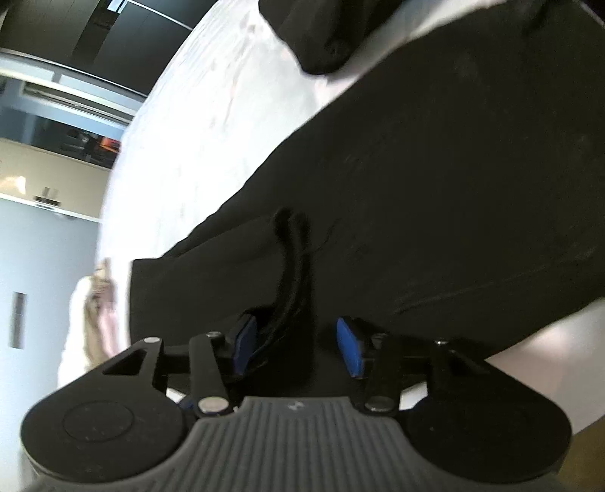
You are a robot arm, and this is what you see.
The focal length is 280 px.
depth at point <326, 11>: 20 centimetres
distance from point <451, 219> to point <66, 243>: 252 centimetres
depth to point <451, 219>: 13 centimetres
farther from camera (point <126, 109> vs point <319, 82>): point <126, 109>
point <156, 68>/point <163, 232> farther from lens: point <156, 68>
